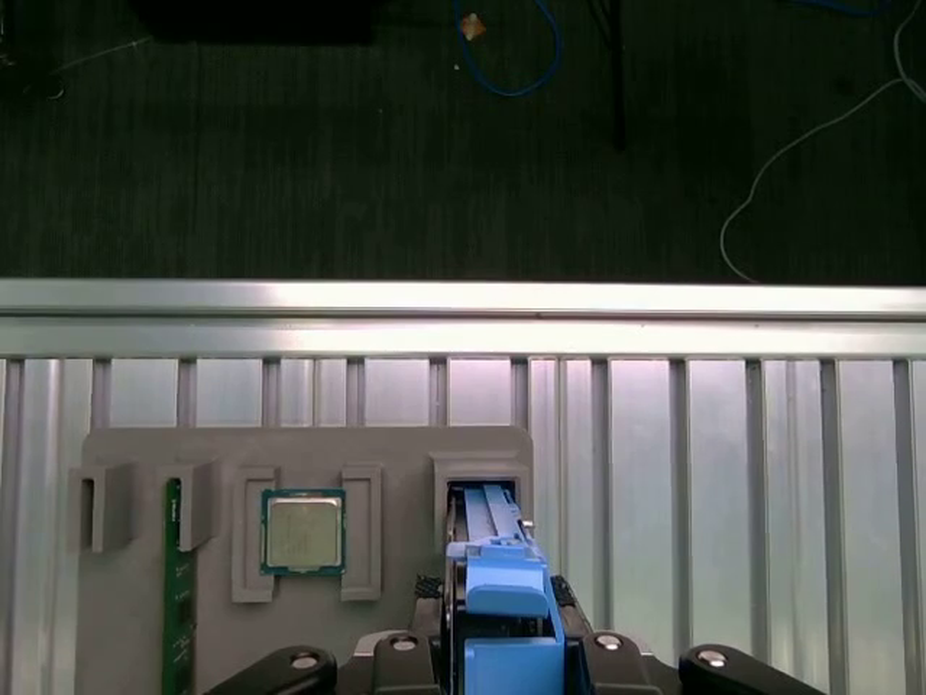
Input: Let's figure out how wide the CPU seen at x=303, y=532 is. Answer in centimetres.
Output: 3.6 cm.
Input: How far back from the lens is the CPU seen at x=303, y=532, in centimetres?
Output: 25.3 cm.
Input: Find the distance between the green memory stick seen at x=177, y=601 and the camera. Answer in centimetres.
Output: 24.5 cm.
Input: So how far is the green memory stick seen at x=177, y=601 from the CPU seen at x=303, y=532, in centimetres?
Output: 6.0 cm.
